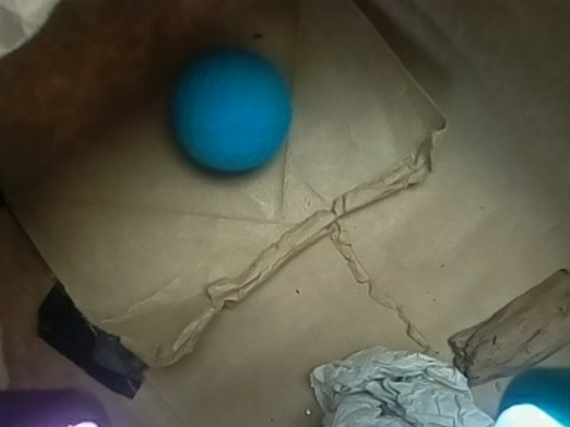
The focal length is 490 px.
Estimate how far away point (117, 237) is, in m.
0.18
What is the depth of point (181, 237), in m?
0.18
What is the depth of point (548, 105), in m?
0.16
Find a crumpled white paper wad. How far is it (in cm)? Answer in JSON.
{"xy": [389, 418], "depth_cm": 15.8}
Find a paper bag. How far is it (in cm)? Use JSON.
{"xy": [569, 153], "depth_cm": 17.1}
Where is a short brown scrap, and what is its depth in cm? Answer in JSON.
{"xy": [528, 324], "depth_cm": 18.3}
